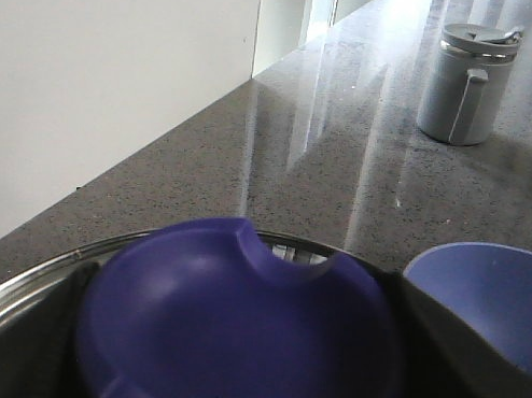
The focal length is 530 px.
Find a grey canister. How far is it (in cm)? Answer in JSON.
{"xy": [475, 56], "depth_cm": 57.9}
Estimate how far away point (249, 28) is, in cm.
69.7
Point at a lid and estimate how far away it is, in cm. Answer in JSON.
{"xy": [461, 34], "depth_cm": 60.0}
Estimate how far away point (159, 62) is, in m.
0.531
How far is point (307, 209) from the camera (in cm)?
48.6
